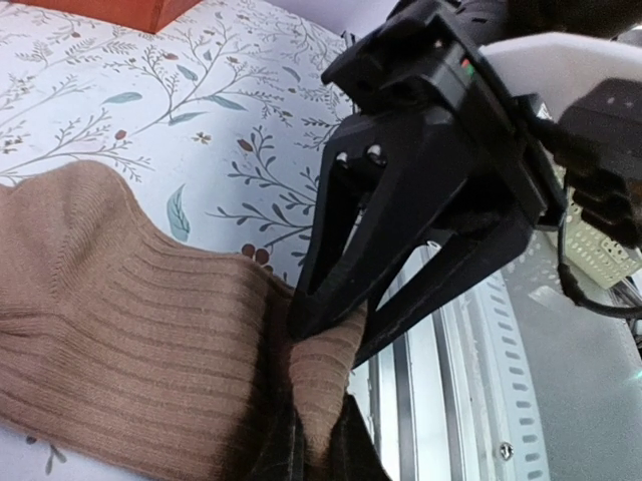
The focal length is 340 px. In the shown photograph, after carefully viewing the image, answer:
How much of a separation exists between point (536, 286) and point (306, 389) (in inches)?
10.65

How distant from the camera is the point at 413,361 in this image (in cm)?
14.9

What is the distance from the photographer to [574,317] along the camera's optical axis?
27.7 centimetres

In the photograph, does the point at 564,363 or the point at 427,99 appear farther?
the point at 564,363

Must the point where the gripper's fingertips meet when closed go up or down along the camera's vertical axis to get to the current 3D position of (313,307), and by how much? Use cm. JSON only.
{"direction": "up", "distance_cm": 3.1}

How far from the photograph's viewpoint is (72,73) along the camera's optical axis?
15.4cm

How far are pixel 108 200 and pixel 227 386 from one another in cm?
7.3

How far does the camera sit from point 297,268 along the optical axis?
0.150 metres

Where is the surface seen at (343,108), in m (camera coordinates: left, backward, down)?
(-0.022, -0.285, -0.111)

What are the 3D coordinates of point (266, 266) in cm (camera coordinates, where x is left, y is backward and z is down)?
(2.2, -14.3, 1.3)

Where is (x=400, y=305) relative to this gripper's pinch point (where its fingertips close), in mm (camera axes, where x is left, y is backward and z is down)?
(-25, -9, -30)

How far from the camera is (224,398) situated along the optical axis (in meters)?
0.087

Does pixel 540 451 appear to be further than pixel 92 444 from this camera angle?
Yes

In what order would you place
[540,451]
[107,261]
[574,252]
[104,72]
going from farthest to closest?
[574,252], [104,72], [540,451], [107,261]

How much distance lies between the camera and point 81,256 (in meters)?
0.090

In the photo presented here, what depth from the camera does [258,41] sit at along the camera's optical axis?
304 millimetres

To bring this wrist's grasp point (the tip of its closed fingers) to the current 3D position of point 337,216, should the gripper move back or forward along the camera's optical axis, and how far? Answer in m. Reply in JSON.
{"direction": "forward", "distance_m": 0.027}

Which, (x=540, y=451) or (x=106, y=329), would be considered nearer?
(x=106, y=329)

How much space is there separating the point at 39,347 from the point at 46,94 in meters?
0.146

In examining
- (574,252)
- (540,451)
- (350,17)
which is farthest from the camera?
(350,17)

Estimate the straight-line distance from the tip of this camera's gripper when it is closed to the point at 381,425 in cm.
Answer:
4.3

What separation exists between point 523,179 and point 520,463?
152 millimetres

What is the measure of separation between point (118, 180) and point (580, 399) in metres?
0.333

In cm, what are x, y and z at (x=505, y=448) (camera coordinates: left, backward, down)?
(-9.2, -12.9, 10.5)

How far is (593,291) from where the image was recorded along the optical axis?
0.366 meters

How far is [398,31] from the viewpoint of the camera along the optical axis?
8.1 centimetres

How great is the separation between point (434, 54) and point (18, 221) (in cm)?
13.4
